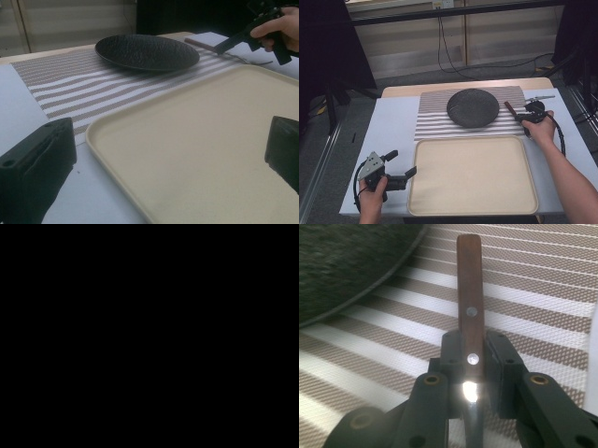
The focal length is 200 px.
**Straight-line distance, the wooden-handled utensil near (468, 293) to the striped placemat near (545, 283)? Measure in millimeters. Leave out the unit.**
66

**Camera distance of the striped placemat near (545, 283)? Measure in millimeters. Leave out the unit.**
132

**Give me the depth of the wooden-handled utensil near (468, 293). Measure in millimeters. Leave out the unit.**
98

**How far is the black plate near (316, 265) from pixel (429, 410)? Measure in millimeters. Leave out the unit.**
169

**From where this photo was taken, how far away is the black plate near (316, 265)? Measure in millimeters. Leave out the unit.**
166

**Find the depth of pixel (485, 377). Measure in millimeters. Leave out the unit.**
86

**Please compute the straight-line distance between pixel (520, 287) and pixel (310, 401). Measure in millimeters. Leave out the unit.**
147

